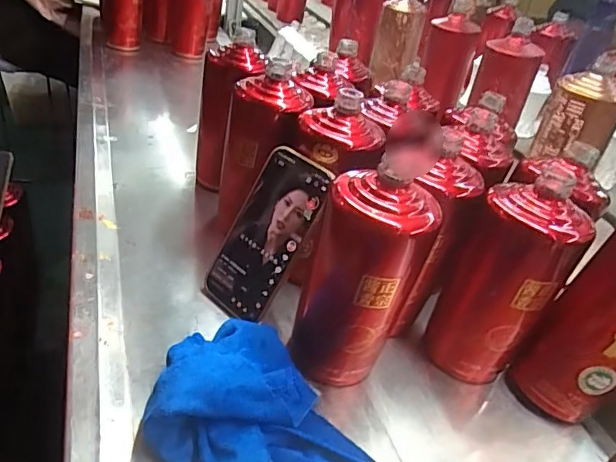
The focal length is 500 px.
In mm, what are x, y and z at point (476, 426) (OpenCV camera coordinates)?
(138, 161, 425)

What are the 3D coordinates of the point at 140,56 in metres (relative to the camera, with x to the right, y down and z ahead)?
(-0.336, -0.351, 0.986)

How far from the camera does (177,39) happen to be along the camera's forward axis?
1.028m

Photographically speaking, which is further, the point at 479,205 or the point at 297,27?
the point at 297,27

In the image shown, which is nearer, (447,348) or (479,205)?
(479,205)

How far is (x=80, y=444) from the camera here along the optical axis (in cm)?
32.8

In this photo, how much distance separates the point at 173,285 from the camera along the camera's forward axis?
1.552 feet

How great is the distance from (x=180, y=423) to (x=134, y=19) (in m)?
0.815

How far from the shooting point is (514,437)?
1.392 ft

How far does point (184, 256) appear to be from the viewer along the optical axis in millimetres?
523

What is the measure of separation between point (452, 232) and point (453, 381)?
0.142 meters

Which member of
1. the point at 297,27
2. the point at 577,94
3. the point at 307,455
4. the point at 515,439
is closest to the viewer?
the point at 307,455

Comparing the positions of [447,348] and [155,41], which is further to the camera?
[155,41]

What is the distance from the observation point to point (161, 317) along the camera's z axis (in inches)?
17.52

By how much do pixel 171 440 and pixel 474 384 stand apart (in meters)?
0.276

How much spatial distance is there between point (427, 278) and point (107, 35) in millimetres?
911

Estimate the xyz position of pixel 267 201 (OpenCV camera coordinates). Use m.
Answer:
(-0.038, -0.027, 0.459)

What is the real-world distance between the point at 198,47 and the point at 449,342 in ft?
2.745

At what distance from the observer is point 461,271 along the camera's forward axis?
439mm

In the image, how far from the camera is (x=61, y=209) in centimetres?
177.5

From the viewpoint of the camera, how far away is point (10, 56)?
4.536ft

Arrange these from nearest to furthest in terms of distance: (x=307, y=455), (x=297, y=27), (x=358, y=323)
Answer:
(x=307, y=455)
(x=358, y=323)
(x=297, y=27)

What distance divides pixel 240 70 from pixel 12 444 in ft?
2.038
